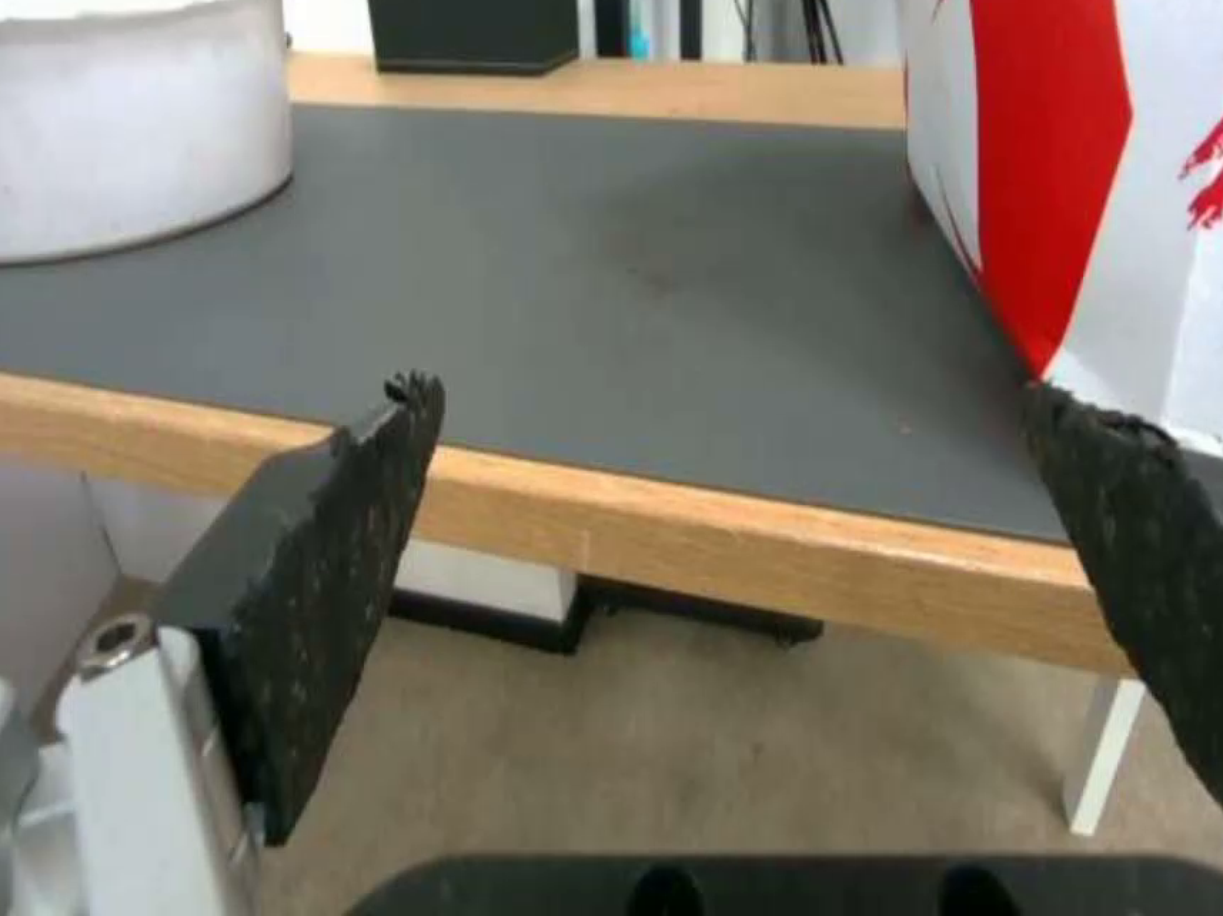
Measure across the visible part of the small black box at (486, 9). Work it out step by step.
True size: about 22.6 cm
Edges: (371, 11), (577, 8)
Apparent size = sqrt((577 - 371)^2 + (11 - 8)^2) = 206 px
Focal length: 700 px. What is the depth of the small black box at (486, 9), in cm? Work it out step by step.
Distance = focal length * true size / apparent size = 700 * 22.6 / 206 = 76.8 cm
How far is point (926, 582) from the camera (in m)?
0.21
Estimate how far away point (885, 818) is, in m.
0.99
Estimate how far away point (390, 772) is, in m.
1.07
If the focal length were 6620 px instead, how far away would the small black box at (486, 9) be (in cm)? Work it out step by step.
Distance = focal length * true size / apparent size = 6620 * 22.6 / 206 = 726.3 cm
